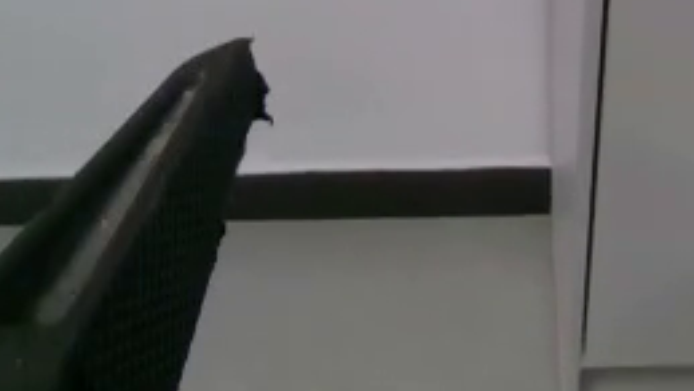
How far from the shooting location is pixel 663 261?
1.594 ft

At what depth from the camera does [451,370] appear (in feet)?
2.387

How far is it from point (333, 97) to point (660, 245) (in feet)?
1.102

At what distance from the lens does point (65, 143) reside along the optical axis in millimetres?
800

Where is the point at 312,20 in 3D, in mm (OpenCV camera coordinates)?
(-26, -135, 673)

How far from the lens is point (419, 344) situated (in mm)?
746

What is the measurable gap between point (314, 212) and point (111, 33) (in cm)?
23.8

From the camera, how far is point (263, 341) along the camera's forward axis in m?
0.772

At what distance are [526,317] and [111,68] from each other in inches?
15.63

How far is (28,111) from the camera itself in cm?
77.8

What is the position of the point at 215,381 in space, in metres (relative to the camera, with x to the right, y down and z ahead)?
(-0.102, 0.149, 0.759)

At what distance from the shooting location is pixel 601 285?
50.7cm

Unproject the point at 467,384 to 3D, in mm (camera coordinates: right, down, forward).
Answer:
(99, 153, 720)

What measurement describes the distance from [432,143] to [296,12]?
0.172 meters

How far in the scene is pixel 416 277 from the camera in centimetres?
78.1

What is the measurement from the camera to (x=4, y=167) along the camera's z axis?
0.830 meters
